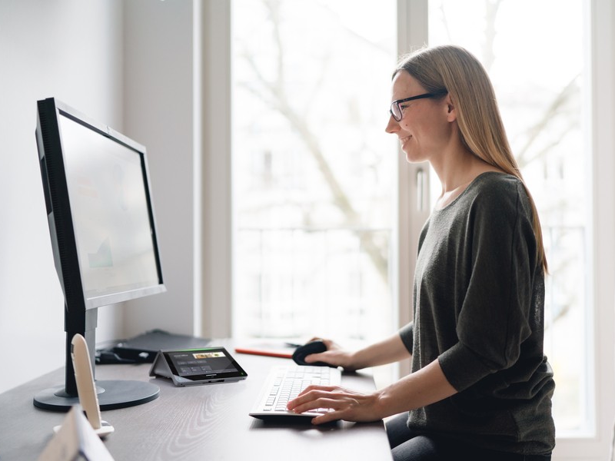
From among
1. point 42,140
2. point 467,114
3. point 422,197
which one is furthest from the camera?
point 422,197

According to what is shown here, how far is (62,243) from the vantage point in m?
0.93

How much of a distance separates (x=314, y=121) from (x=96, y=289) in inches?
54.7

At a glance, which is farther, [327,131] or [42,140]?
[327,131]

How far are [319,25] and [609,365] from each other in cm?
171

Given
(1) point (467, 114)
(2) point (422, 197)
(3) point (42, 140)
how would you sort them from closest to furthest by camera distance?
(3) point (42, 140) → (1) point (467, 114) → (2) point (422, 197)

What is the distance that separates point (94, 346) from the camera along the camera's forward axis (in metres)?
1.08

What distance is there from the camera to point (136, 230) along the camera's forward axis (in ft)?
4.27

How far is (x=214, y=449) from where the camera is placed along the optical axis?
830 mm

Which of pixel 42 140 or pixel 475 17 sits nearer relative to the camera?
pixel 42 140

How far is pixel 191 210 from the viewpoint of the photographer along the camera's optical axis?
2011 mm

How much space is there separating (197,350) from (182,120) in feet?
3.15

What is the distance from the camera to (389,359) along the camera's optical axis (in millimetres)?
1457

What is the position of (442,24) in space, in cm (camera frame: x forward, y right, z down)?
(220, 52, -80)

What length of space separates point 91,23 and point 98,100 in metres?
0.23

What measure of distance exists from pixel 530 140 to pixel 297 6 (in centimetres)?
105

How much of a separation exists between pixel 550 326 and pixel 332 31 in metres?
1.46

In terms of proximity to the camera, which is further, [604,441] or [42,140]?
[604,441]

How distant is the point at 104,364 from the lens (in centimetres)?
144

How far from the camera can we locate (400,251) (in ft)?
6.94

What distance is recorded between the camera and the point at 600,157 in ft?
7.04

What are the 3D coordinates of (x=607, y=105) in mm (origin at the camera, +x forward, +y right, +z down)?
(2137, 1132, -471)

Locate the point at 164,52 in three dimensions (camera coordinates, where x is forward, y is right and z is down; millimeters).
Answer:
(2037, -509, -636)
